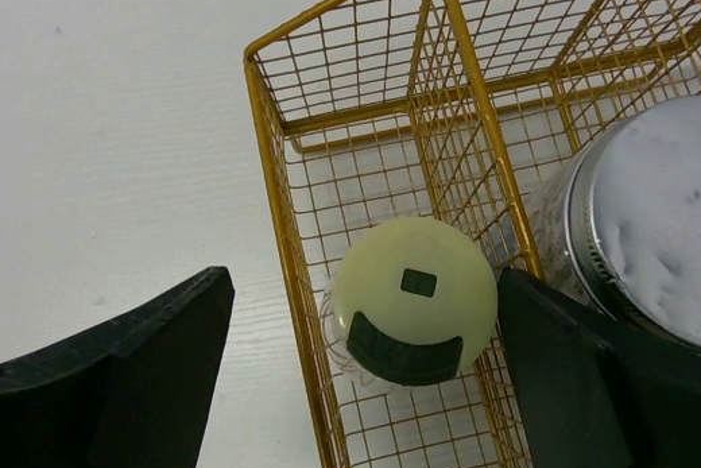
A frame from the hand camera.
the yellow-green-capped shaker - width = 4.7 centimetres
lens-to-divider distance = 15.2 centimetres
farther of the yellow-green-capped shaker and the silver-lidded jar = the yellow-green-capped shaker
